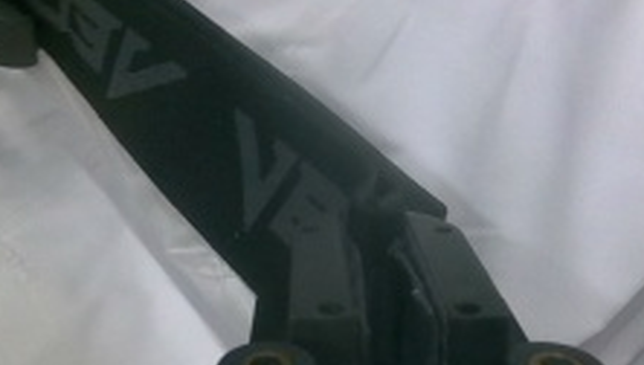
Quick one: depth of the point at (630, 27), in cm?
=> 19.0 cm
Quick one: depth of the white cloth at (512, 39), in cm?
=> 19.8 cm
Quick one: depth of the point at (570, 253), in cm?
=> 15.2 cm
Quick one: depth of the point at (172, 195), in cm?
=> 16.5 cm
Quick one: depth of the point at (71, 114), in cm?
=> 22.0 cm
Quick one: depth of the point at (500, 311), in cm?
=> 7.3 cm
